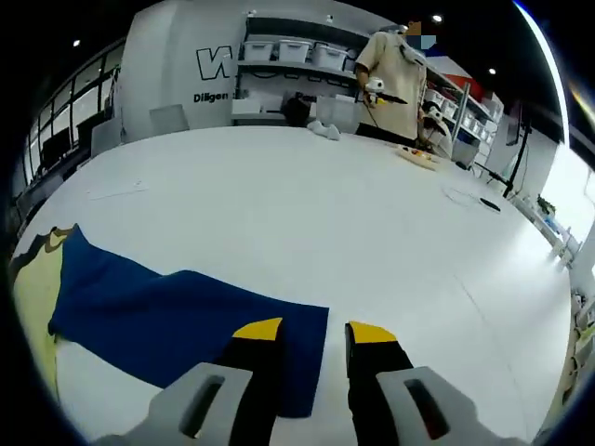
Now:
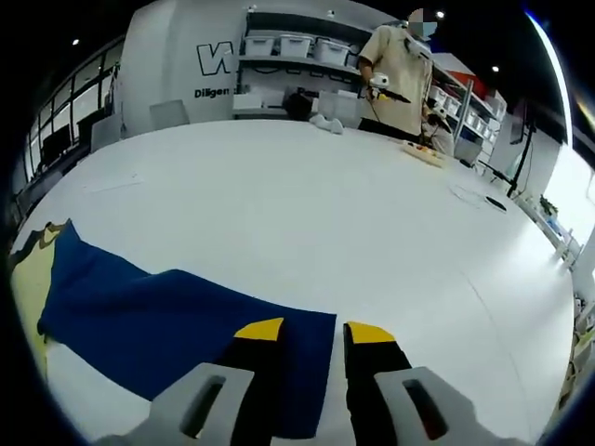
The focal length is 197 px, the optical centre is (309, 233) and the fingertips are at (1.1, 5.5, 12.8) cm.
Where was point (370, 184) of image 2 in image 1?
[364, 189]
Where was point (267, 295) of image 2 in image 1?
[270, 292]
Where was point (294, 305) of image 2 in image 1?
[295, 300]
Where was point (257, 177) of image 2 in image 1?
[257, 184]
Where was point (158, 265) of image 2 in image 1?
[167, 266]
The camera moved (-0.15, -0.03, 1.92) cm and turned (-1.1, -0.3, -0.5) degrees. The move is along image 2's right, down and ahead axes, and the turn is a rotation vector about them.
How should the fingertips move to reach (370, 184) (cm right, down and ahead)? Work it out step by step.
Match in image 1: (364, 189)
Lens distortion: small
Without the rotation = (364, 189) rotated by (1.1, 0.3, 0.5) degrees = (366, 185)
Shift in x = 366 - 370 = -4 px, too small to triangulate
Depth ~ 31.8 cm
Right of the camera ~ 10.5 cm
Down from the camera ~ -8.4 cm
From the fingertips = (right, down, depth) - fingertips = (10.5, -8.4, 31.8) - (1.1, 5.5, 12.8) = (9.4, -13.9, 19.0) cm
Between the fingers? no
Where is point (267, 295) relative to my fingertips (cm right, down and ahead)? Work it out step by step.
Match in image 1: (270, 292)
Lens distortion: small
Without the rotation = (270, 292) rotated by (1.1, 0.3, 0.5) degrees = (271, 288)
Shift in y = 288 - 295 = -7 px, too small to triangulate
Depth ~ 13.7 cm
Right of the camera ~ -3.1 cm
Down from the camera ~ 4.6 cm
From the fingertips = (right, down, depth) - fingertips = (-3.1, 4.6, 13.7) - (1.1, 5.5, 12.8) = (-4.2, -0.9, 0.9) cm
Between the fingers? maybe
